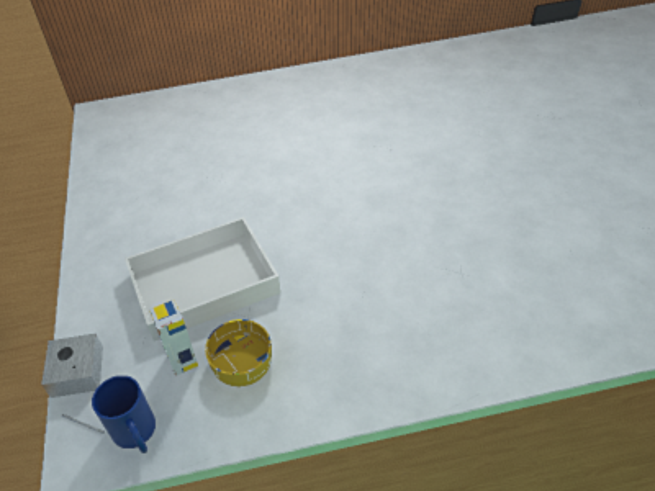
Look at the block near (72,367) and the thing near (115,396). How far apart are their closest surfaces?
~6 cm
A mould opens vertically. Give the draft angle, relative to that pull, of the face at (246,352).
~90°
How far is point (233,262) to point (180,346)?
~24 cm
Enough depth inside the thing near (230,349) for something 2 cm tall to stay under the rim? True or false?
True
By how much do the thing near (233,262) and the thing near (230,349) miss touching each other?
~5 cm
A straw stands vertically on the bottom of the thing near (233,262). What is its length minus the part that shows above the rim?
~4 cm
